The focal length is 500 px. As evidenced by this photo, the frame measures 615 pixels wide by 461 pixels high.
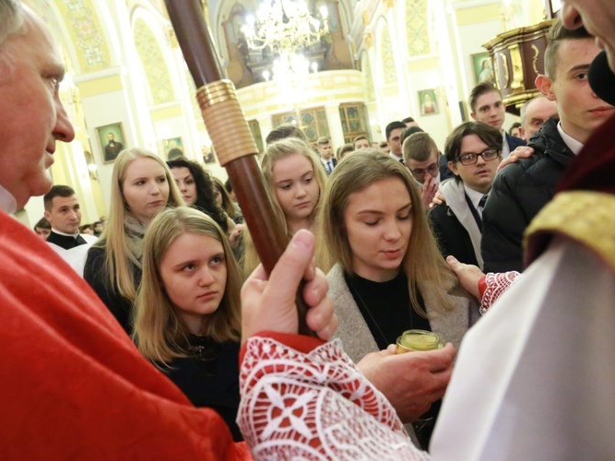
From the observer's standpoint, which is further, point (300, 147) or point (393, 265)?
point (300, 147)

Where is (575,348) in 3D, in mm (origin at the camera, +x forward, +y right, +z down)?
(463, 253, 112)

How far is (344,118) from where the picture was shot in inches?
1048

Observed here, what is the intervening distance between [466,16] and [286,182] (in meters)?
8.39

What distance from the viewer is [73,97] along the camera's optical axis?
10681mm

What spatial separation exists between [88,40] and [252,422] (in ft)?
38.0

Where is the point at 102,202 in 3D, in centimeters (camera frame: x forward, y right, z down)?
(1196, -491, -67)

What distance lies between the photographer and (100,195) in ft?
39.7

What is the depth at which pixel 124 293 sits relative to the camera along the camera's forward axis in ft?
8.73

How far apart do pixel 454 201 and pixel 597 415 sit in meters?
2.94

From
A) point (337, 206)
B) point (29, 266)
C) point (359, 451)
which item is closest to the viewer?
point (359, 451)

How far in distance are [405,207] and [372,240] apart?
0.74 feet

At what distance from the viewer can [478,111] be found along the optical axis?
4852 mm

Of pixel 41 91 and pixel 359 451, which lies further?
pixel 41 91

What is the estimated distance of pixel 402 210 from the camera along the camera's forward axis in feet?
6.77

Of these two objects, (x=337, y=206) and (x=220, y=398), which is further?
(x=337, y=206)

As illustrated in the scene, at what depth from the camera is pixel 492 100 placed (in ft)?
15.7

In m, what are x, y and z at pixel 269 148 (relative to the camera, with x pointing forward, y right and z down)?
(3.16, -0.24, -0.52)

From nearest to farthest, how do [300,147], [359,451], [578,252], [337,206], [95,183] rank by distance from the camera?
[578,252], [359,451], [337,206], [300,147], [95,183]

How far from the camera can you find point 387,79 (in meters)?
20.2

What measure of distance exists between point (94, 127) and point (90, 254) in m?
8.70

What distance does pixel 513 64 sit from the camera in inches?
251

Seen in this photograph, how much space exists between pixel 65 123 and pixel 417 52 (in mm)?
15215
